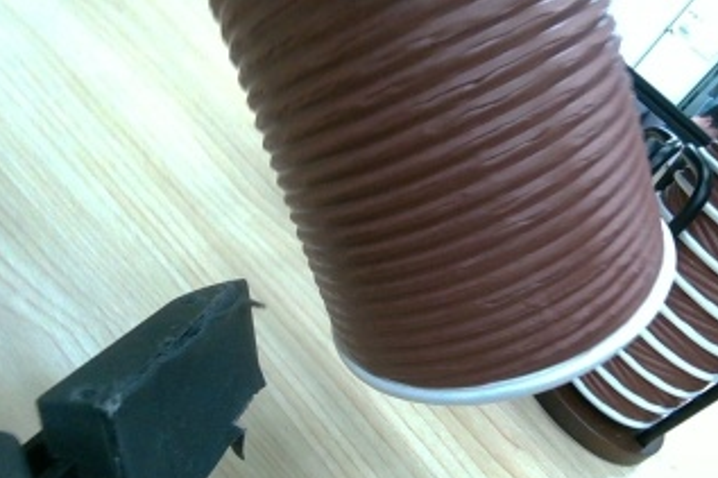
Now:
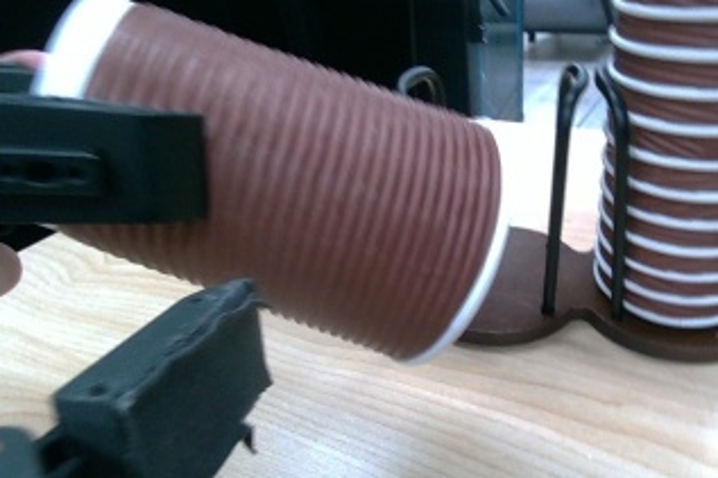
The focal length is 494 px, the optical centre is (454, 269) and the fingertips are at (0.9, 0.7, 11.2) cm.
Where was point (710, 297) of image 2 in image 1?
[641, 400]
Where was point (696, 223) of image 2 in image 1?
[689, 327]
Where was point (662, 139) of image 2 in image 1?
out of view
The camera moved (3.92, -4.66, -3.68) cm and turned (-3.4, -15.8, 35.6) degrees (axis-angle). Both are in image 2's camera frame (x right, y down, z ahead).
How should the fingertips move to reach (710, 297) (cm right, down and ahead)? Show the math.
Match in image 1: (641, 400)
Lens distortion: small
Corrected for the turn = (641, 400) rotated by (3.4, 15.8, -35.6) degrees = (852, 190)
Shift in x = 852 - 710 = 142 px
Pixels from centre = 852 - 454 = 398 px
Depth = (focal length * move right - pixels from centre * move ahead) / shift = (494 * 3.92 - 398 * (-3.68)) / 142 = (1936.48 - (-1464.64)) / 142 = 3401.12 / 142 = 24.0 cm
Right of the camera = (x - centre x) * depth / focal length = (710 - 454) * 24.0 / 494 = 12.4 cm
Down from the camera = (y - centre y) * depth / focal length = (297 - 269) * 24.0 / 494 = 1.4 cm
From the fingertips = (right, down, depth) - fingertips = (12.4, 1.4, 24.0) - (0.9, 0.7, 11.2) = (11.5, 0.7, 12.8) cm
Would the fingertips close on that exact spot? no
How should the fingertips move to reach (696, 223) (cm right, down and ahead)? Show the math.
Match in image 1: (689, 327)
Lens distortion: small
Corrected for the turn = (689, 327) rotated by (3.4, 15.8, -35.6) degrees = (857, 83)
Shift in x = 857 - 696 = 161 px
Pixels from centre = 857 - 454 = 403 px
Depth = (focal length * move right - pixels from centre * move ahead) / shift = (494 * 3.92 - 403 * (-3.68)) / 161 = (1936.48 - (-1483.04)) / 161 = 3419.52 / 161 = 21.2 cm
Right of the camera = (x - centre x) * depth / focal length = (696 - 454) * 21.2 / 494 = 10.4 cm
Down from the camera = (y - centre y) * depth / focal length = (223 - 269) * 21.2 / 494 = -2.0 cm
From the fingertips = (right, down, depth) - fingertips = (10.4, -2.0, 21.2) - (0.9, 0.7, 11.2) = (9.5, -2.7, 10.0) cm
Would the fingertips close on that exact spot? no
